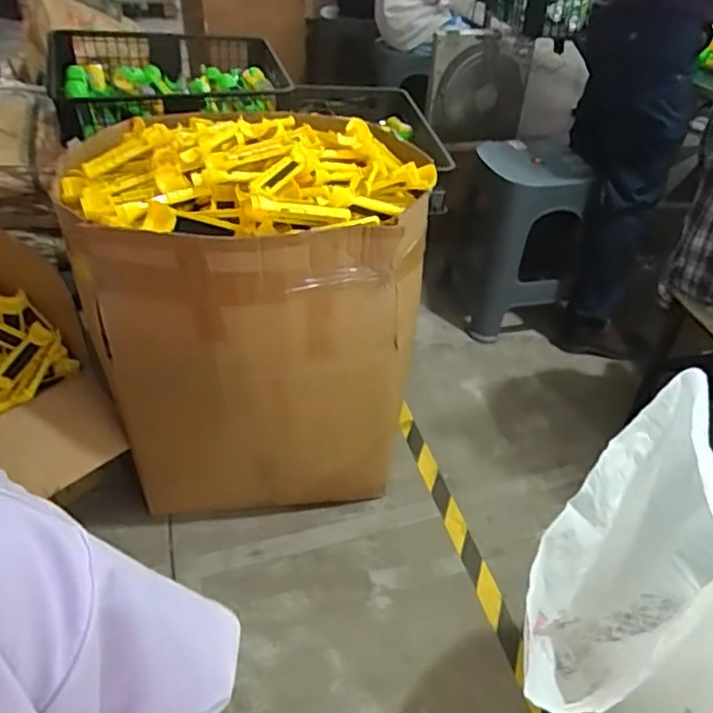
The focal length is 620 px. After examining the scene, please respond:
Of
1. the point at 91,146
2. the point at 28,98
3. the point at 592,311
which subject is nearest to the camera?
the point at 91,146

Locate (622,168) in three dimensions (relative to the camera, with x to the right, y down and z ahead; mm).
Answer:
(722, -509, 1628)

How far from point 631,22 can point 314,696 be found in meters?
1.673

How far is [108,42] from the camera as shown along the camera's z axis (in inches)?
67.65

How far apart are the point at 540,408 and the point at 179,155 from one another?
44.06 inches

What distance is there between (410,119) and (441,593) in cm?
144.5

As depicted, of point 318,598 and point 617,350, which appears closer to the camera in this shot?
point 318,598

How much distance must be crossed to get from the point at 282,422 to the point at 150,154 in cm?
54.0

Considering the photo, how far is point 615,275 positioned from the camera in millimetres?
1751

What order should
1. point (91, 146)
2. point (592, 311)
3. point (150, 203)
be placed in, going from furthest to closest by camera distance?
point (592, 311) → point (91, 146) → point (150, 203)

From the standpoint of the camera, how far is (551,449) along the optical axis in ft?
5.075

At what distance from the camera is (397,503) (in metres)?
1.410

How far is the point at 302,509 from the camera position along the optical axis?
1402 mm

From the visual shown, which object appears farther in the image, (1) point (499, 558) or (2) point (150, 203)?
(1) point (499, 558)

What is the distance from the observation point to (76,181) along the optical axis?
106.5cm

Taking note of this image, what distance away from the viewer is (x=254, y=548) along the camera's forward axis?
132.5cm

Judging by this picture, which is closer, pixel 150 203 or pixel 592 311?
pixel 150 203

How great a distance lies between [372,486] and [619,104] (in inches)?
46.96

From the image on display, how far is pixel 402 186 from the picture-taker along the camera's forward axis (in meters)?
1.104

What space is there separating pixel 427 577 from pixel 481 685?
0.749 feet

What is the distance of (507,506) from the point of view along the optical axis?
1.412m

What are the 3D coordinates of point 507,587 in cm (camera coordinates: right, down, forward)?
(31.2, 47.4, 126.4)

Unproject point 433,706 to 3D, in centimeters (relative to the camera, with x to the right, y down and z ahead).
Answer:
(13.7, 61.0, 108.6)
